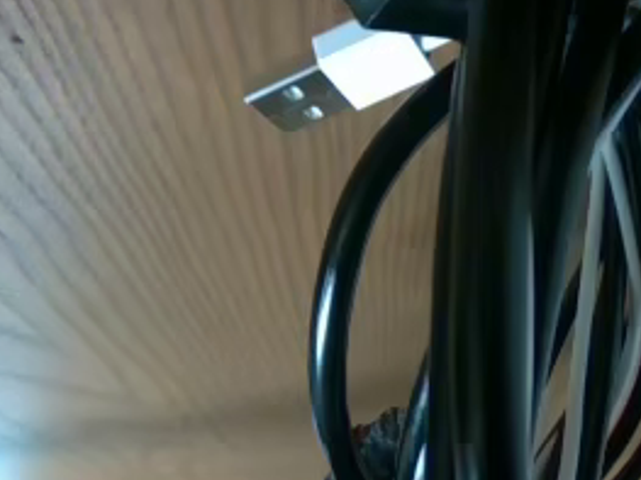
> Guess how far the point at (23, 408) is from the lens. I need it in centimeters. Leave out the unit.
41.6
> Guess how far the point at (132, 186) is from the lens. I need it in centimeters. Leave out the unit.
19.6
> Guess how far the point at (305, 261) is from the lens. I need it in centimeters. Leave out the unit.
24.6
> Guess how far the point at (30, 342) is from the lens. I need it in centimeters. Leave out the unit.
30.9
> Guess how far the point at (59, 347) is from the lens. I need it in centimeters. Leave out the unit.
31.9
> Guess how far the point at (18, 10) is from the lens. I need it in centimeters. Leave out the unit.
13.7
